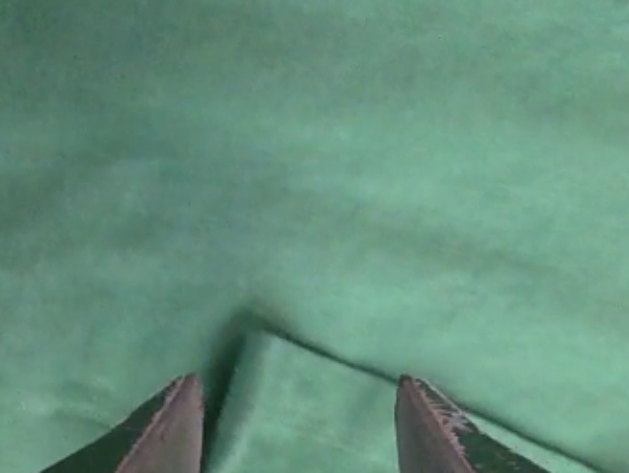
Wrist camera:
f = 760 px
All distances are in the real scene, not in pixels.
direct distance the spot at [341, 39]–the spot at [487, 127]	4 centimetres
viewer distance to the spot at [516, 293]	21 centimetres
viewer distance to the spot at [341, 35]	16 centimetres
